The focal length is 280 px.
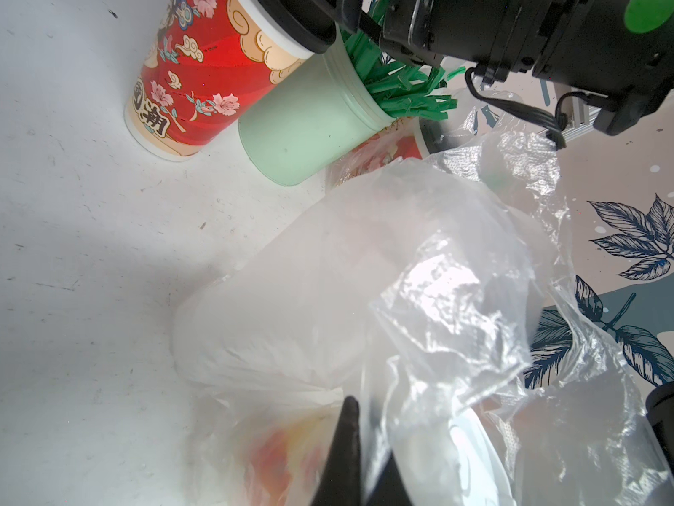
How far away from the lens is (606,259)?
0.58m

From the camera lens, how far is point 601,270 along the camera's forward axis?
585 millimetres

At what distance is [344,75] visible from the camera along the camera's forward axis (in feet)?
0.82

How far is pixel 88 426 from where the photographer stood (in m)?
0.18

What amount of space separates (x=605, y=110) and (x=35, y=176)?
0.33 m

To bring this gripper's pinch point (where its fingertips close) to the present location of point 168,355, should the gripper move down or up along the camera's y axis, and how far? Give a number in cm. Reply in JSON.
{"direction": "down", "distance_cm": 2.2}

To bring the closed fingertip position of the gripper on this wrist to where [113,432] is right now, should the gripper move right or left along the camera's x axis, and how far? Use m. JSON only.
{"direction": "left", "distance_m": 0.144}

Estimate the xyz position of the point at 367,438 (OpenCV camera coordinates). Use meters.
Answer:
(0.008, 0.045, 0.075)

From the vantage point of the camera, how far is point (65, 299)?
189mm

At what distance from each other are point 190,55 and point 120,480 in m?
0.24

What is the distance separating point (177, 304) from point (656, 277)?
2.668ft

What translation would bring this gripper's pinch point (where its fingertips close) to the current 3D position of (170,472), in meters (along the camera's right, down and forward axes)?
(-0.118, 0.090, 0.107)

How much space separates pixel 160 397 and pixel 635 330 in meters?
0.78

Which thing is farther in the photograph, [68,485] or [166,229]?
[166,229]

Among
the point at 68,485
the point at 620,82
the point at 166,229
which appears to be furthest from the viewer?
the point at 166,229

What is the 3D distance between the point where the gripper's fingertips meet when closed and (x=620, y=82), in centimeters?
17.1

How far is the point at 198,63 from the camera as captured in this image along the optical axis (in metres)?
0.18

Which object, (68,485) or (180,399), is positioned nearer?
(68,485)

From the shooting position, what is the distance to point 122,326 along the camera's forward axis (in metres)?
0.21

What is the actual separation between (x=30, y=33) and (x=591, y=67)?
35.3cm

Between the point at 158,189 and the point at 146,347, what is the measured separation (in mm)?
119

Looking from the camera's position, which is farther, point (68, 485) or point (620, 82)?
point (68, 485)

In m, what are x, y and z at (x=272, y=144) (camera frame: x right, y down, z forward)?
(-0.070, -0.113, 0.318)

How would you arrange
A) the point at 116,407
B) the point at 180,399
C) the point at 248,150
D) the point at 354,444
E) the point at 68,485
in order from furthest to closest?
the point at 248,150, the point at 180,399, the point at 116,407, the point at 68,485, the point at 354,444

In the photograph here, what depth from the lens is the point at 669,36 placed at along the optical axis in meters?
0.10

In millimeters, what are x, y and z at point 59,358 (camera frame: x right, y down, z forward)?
(-162, 58, 180)

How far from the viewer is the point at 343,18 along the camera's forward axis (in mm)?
133
